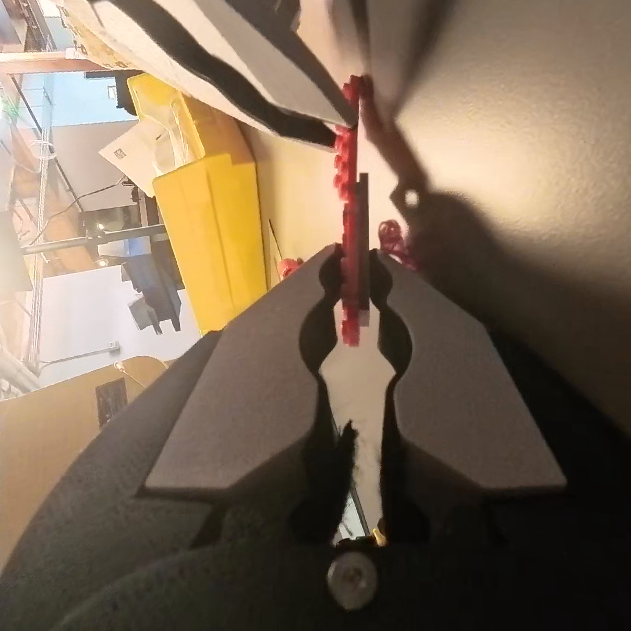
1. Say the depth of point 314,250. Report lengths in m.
~0.270 meters
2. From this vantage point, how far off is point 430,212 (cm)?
~11.8 centimeters
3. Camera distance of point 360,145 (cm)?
~15.7 centimeters
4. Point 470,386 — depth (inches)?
~3.1 inches
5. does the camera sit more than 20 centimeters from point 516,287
nope
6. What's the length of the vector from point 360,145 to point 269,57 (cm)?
~4.8 centimeters
